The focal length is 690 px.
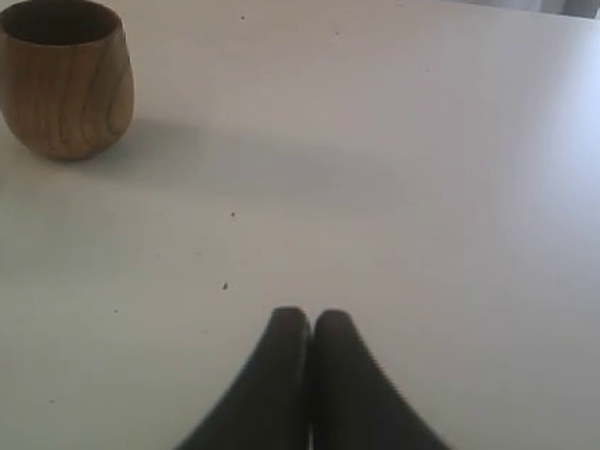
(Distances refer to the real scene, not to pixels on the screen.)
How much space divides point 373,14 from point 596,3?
0.30 m

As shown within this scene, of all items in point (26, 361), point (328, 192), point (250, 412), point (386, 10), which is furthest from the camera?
point (386, 10)

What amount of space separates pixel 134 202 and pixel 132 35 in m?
0.22

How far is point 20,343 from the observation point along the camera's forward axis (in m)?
0.32

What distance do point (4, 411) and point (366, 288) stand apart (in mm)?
179

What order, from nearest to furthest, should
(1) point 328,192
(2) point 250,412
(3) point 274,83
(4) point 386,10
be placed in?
(2) point 250,412
(1) point 328,192
(3) point 274,83
(4) point 386,10

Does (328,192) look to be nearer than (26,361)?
No

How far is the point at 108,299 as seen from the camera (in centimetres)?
34.1

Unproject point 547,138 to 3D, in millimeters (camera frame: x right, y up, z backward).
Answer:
(184, 64, -518)

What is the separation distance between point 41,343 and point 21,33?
18.7 cm

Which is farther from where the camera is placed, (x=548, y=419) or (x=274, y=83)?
(x=274, y=83)

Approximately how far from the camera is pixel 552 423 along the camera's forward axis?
1.037 feet

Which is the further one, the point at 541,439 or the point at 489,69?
the point at 489,69

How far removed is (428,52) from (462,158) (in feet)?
0.56

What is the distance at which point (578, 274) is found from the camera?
0.40 metres

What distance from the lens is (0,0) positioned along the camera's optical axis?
592 millimetres

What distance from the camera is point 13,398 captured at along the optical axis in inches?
11.57

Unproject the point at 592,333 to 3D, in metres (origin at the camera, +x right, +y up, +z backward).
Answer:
(0.151, -0.056, -0.363)

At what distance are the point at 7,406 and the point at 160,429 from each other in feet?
0.21

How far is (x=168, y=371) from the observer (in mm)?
313

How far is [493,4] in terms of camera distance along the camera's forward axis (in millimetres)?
769

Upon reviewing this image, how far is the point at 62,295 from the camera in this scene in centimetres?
34.0

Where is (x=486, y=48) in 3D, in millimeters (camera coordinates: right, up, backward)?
(172, 163, -636)
